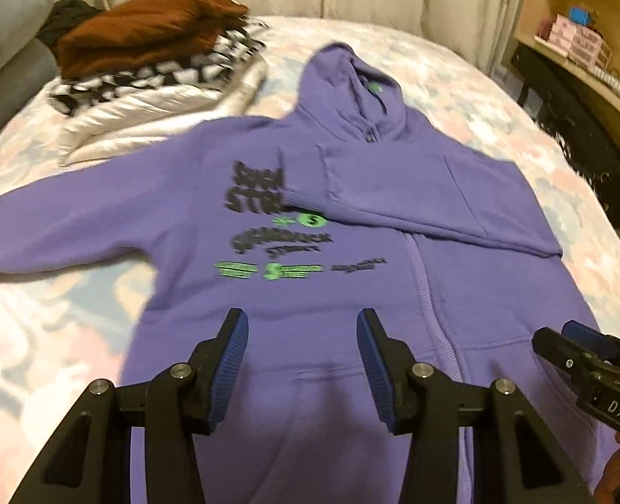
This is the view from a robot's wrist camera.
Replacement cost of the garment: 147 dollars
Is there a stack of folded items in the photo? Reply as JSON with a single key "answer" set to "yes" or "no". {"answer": "yes"}
what is distance between the spot at pixel (216, 53) and the purple zip hoodie near (405, 279)
Tell me briefly. About 34.5 centimetres.
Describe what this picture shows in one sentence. A purple hooded top with black and green printing lies on a floral-patterned surface with one sleeve folded across its chest, while dark gripper jaws are in front and a pile of folded items sits behind.
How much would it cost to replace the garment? 147 dollars
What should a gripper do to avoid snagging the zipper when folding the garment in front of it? Grip the soft fabric, away from the zipper
How far is the spot at pixel (388, 290) from where the picture was taken? Tell me briefly. The camera is 24.1 centimetres from the spot at pixel (388, 290).
